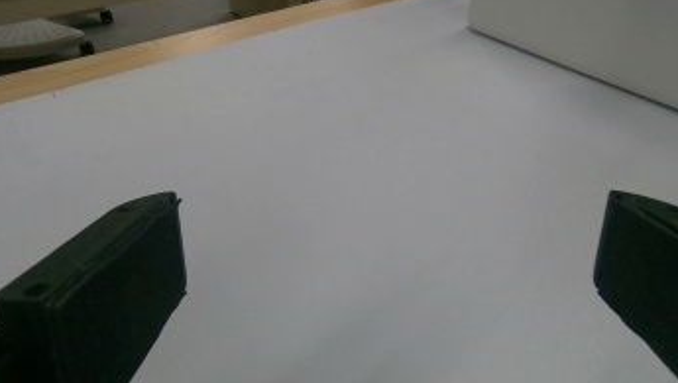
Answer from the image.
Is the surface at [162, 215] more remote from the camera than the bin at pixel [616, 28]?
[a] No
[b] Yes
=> a
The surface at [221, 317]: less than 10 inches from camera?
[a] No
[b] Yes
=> b
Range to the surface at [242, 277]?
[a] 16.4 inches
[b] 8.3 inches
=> b
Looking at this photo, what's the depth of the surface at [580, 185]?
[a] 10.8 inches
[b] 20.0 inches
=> a
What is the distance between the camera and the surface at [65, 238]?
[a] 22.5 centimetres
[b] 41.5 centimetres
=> a
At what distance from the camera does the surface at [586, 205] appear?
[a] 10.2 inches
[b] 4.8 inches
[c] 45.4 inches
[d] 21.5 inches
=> a
